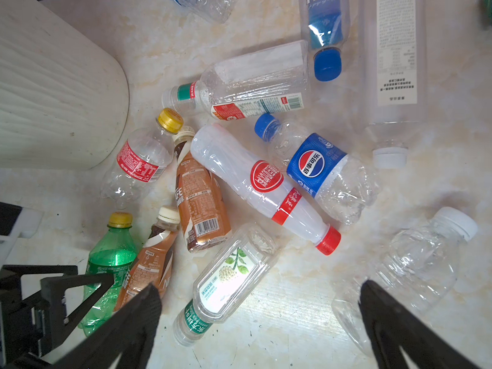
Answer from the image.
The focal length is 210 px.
Input: If a vertical crop line were drawn between the blue-labelled bottle at (332,174) and the yellow cap at (170,119), which side, left or right, should you keep to retain the yellow cap at (170,119)?
Output: Left
Input: Which edge should a side-to-side scan start from, right or left, if the barcode at (207,226) is meant to come ahead of the blue-labelled bottle at (332,174)?
Output: Left
Input: From the camera's perspective, should a hand pushing the barcode at (207,226) sideways toward the gripper start on its right or left side?
Output: Left
